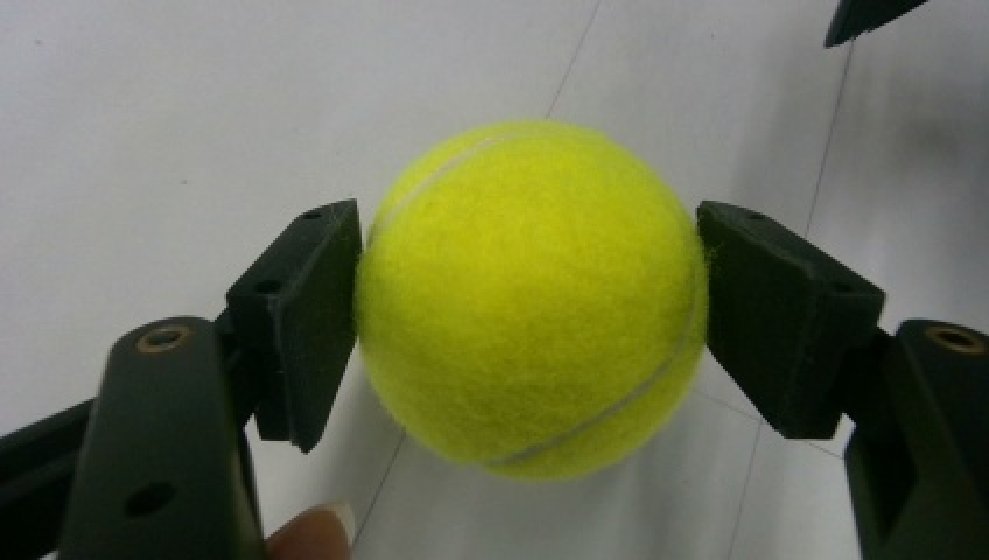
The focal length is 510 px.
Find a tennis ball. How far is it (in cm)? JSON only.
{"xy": [530, 302], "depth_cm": 6.6}
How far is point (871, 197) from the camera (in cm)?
17.6
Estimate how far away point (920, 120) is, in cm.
19.0
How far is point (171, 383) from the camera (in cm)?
6.2
